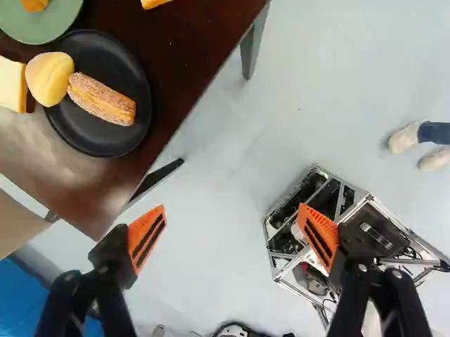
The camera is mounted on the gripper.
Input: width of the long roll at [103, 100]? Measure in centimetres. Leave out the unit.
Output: 6.3
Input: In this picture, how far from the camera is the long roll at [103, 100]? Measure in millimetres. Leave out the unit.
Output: 319
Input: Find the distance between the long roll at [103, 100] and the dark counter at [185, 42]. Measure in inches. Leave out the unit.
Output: 7.8
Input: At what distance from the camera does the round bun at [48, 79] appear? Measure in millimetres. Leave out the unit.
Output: 312
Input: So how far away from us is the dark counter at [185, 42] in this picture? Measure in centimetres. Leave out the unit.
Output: 33.2
